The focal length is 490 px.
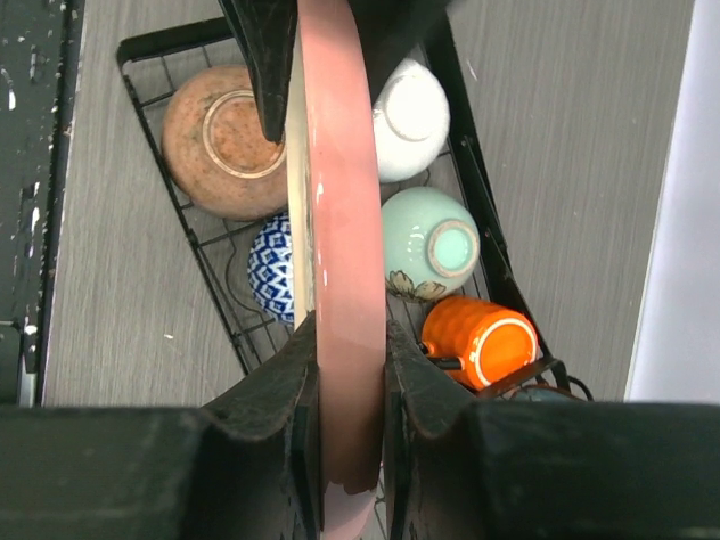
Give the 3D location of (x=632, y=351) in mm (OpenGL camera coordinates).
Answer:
(385, -115, -687)

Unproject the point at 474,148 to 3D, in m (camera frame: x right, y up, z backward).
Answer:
(0.111, 0.118, -0.476)

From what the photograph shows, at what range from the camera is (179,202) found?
0.438 m

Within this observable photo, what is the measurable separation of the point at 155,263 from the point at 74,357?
10.6cm

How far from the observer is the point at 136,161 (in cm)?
43.2

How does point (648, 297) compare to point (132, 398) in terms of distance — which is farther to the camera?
point (648, 297)

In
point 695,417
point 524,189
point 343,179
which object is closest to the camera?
point 695,417

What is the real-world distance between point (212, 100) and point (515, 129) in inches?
14.19

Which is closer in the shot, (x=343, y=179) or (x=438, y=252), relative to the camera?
(x=343, y=179)

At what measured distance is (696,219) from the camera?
0.642 meters

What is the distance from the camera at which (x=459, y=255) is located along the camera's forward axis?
45.9 cm

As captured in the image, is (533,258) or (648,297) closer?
(533,258)

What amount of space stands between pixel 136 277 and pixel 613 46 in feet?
2.035

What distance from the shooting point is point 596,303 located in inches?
25.60

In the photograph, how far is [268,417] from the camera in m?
0.076

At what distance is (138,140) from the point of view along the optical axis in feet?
1.412

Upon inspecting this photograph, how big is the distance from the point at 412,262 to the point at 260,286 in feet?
0.458

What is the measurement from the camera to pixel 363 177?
0.362 feet

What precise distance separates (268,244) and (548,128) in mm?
380

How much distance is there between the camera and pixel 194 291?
0.462 metres

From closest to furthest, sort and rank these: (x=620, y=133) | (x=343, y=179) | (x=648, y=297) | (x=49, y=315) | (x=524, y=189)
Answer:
(x=343, y=179), (x=49, y=315), (x=524, y=189), (x=620, y=133), (x=648, y=297)

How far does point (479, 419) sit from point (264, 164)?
14.22 inches

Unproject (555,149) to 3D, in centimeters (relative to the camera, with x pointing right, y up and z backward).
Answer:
(23.9, 14.7, -59.9)
